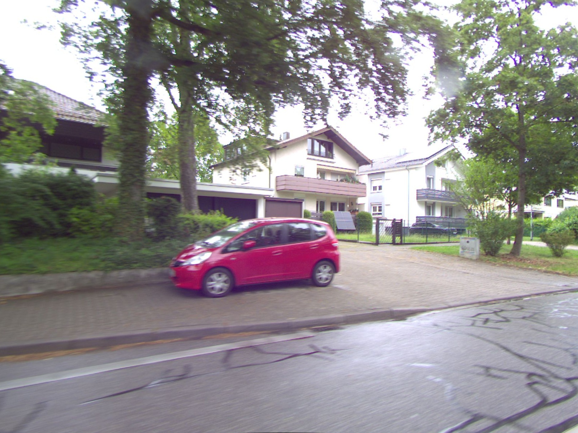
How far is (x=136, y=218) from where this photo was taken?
9074mm

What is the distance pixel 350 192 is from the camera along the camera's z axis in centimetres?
3399

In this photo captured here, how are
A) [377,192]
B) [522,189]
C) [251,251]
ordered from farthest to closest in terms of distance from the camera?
[377,192]
[522,189]
[251,251]

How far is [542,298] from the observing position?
779cm

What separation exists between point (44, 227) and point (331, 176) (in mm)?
28986

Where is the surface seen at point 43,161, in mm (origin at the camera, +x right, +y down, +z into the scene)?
(-12754, -2744, 18361)

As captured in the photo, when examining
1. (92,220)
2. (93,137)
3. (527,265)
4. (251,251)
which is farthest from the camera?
(93,137)

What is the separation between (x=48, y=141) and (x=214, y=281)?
733 inches

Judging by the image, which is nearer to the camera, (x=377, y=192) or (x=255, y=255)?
(x=255, y=255)

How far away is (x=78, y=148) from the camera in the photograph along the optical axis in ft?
68.6

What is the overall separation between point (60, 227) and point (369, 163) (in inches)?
1509

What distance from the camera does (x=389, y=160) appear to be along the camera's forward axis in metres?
41.7

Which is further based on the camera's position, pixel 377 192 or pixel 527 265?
pixel 377 192

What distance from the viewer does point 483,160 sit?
1667 cm

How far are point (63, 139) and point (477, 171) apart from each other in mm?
23584

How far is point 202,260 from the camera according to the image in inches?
268

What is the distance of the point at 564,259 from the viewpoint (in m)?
14.7

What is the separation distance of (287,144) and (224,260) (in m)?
25.3

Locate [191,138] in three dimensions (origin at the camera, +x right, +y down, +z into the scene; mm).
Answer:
(-4168, -3206, 15142)

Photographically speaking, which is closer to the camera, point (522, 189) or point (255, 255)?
point (255, 255)

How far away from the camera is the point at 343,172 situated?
36940mm

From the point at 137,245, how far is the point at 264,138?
207 inches

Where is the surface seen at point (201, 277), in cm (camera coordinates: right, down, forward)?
(-170, 114, 688)
